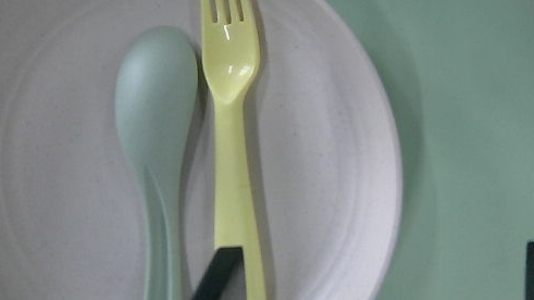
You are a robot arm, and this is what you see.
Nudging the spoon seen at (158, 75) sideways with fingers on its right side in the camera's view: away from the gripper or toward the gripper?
away from the gripper
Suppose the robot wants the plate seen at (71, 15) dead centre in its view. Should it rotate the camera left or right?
left
